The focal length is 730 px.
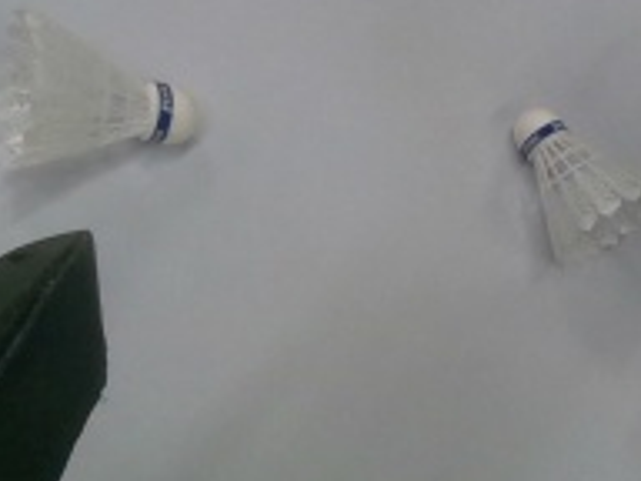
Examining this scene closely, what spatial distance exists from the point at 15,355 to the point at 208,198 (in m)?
0.25

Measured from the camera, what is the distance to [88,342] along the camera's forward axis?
0.293 ft

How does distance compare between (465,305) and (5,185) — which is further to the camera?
(465,305)

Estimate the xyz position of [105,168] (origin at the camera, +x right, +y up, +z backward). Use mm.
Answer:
(-92, 31, -308)

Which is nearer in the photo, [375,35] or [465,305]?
[465,305]

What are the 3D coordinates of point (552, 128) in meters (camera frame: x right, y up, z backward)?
(0.119, 0.057, -0.371)

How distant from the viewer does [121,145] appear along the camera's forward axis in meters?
0.31

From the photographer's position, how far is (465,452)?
32.9 cm

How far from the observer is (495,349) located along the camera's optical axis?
351 mm

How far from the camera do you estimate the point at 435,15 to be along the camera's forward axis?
401 millimetres

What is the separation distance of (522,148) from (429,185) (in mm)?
58

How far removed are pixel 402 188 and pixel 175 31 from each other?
5.22 inches

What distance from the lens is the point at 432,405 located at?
0.33 metres

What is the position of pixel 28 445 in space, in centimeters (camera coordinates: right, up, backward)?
(-3.0, -2.1, -7.4)

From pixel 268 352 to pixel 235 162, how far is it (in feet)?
0.29

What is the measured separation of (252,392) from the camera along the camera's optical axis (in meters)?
0.30

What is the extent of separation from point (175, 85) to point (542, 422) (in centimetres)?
23.4

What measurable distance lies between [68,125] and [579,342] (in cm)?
26.4

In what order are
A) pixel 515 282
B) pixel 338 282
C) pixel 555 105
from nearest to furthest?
pixel 338 282 → pixel 515 282 → pixel 555 105

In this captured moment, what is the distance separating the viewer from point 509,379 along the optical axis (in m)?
0.35

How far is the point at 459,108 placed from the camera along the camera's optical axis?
387 mm

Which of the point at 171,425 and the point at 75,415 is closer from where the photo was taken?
the point at 75,415

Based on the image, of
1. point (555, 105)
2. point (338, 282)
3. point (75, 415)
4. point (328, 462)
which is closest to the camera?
point (75, 415)
